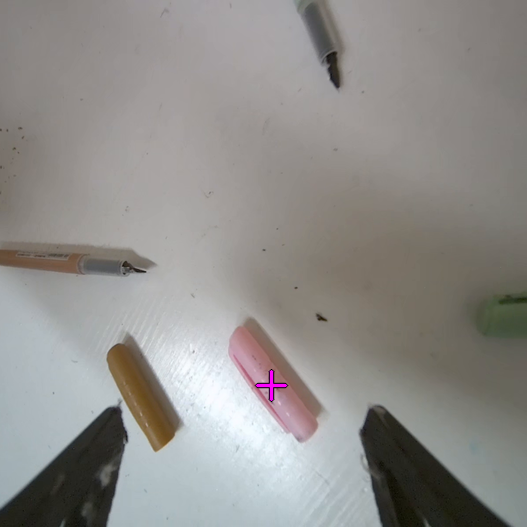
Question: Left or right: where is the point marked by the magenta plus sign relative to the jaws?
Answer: Right

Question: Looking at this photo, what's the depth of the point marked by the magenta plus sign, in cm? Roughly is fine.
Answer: ~14 centimetres

